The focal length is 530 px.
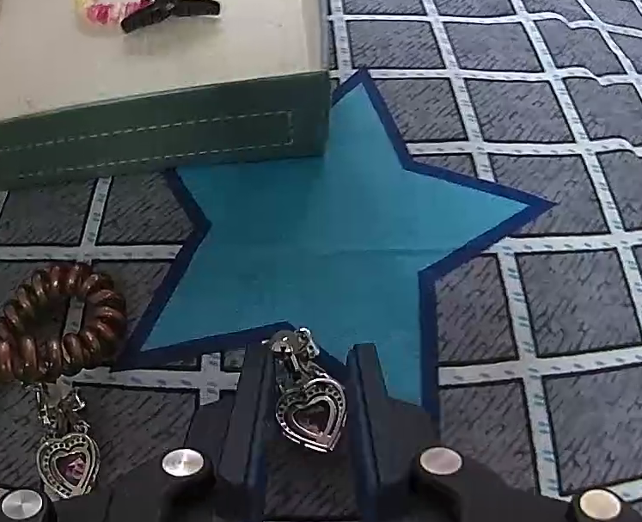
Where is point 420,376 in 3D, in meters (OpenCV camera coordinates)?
(0.026, 0.030, 0.135)

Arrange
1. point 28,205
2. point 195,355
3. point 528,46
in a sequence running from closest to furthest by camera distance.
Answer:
1. point 195,355
2. point 28,205
3. point 528,46

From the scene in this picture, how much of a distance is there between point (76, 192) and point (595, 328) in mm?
172

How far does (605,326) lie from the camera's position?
139 mm

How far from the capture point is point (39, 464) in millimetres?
120

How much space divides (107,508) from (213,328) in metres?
0.077

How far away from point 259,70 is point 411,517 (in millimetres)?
168

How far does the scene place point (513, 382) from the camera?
5.22 inches

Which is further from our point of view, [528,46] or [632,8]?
[632,8]

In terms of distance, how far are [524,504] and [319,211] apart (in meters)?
0.109

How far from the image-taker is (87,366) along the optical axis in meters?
0.127

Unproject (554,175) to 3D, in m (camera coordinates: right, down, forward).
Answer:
(0.080, -0.028, 0.167)

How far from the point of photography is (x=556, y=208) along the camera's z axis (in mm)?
160

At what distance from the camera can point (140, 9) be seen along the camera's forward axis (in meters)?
0.203

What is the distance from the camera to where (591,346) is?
5.35 inches

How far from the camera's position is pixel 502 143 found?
0.175 meters

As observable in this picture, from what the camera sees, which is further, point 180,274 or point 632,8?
point 632,8

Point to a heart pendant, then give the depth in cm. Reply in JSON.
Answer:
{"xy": [313, 417], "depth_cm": 12.6}
